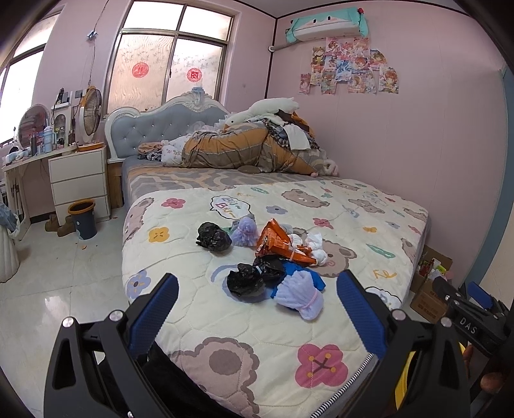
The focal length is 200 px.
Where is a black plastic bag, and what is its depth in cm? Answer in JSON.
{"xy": [213, 238], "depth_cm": 40.8}
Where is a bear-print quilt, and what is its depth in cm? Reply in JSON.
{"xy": [250, 351], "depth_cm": 22.6}
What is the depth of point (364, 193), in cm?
129.6
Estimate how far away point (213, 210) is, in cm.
64.0
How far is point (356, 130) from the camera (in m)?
1.62
